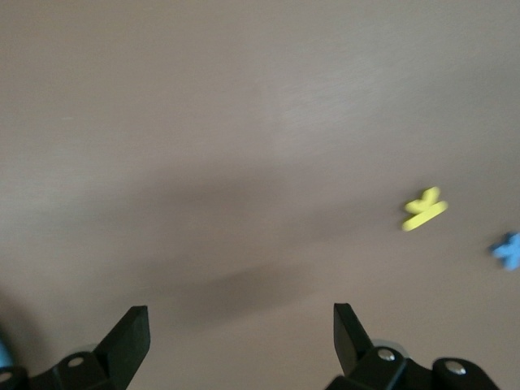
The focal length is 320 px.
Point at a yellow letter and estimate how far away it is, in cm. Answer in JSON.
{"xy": [424, 210], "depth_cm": 24.8}
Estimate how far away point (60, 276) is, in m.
0.261
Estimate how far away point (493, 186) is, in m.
0.252
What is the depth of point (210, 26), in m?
0.231
